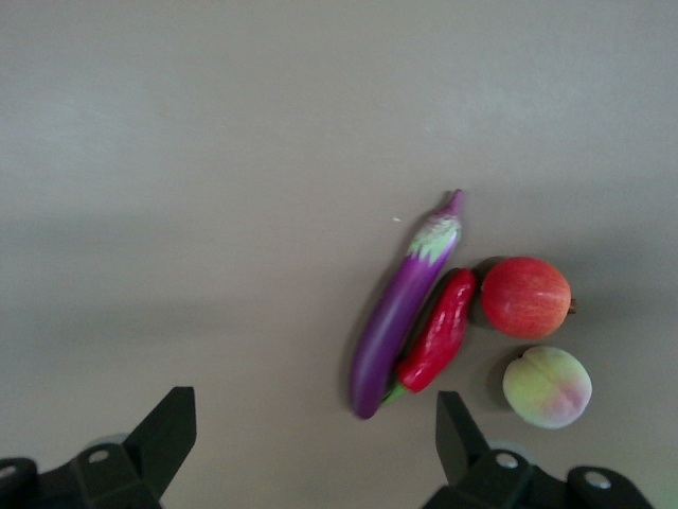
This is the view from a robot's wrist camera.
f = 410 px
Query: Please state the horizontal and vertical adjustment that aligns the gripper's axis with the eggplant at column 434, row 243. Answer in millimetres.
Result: right by 95 mm and up by 58 mm
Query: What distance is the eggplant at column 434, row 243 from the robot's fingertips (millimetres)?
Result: 247 mm
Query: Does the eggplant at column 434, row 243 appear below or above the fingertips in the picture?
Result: above
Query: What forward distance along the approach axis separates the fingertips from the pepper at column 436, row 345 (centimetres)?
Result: 23.6 cm
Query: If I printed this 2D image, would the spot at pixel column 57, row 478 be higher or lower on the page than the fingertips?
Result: lower
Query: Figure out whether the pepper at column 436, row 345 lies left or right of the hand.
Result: right
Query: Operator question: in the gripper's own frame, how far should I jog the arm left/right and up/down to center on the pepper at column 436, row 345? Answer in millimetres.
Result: right by 103 mm and down by 43 mm
